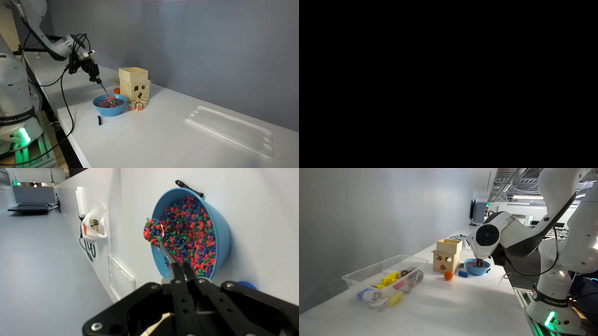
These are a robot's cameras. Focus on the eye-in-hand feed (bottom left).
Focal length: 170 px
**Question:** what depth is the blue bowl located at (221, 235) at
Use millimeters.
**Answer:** 237 millimeters

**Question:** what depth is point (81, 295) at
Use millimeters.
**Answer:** 1137 millimeters

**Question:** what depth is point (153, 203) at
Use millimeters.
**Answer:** 461 millimeters

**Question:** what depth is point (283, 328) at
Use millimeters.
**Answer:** 92 millimeters

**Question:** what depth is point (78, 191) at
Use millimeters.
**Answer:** 1423 millimeters

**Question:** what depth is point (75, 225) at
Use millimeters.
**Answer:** 2213 millimeters

